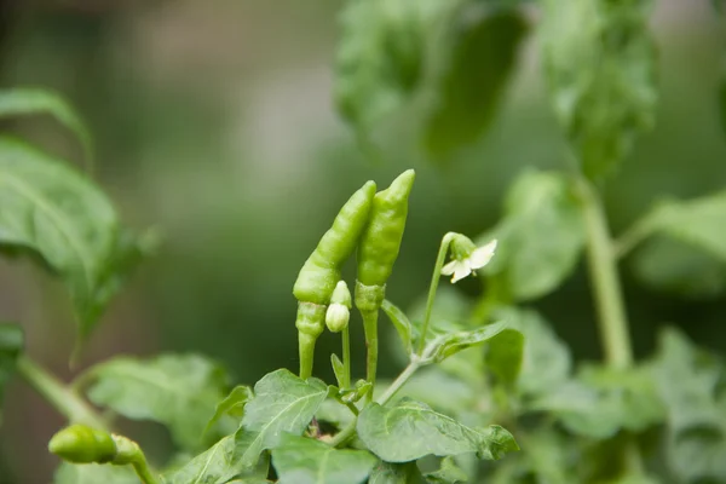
<question>I'd like the distance from the camera to the green leaf at (426, 433). Answer in millimeters. Just the number.</question>
<answer>285</answer>
<question>Which has the larger depth value, the spot at (610, 133) or the green chili pepper at (380, 259)?</question>
<answer>spot at (610, 133)</answer>
<question>How far back is the spot at (101, 223) relative to the spot at (369, 306), as seen by the camera in millimeters? Just the number.</question>
<answer>115</answer>
<question>Roughly how far is the white chili flower at (467, 258) from the green leaf at (426, 433) in the actual scene in millimeters? Just the number.</question>
<answer>45</answer>
<question>What depth does the camera see the white chili flower at in millimeters? Just the number.</question>
<answer>304</answer>
<question>What is the distance between the camera and the spot at (295, 387) in millimeters? Just the number.</question>
<answer>293</answer>
